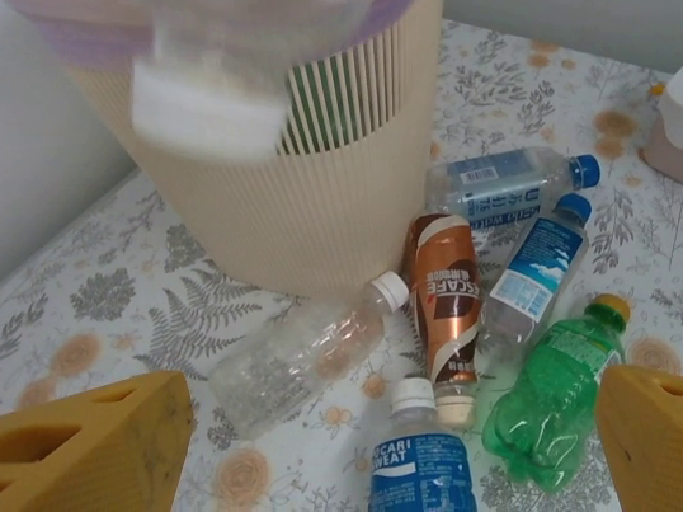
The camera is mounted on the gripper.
Suppose the green bottle at pixel x=538, y=426 leans over sideways onto the Pocari Sweat bottle at pixel x=420, y=470. Which side of the green bottle at pixel x=538, y=426 should be propped, left or right, camera's view?

Left.

If a left-to-right scan line sweeps across the photo, does it pass the gripper after or before the green bottle at pixel x=538, y=426?

Before.

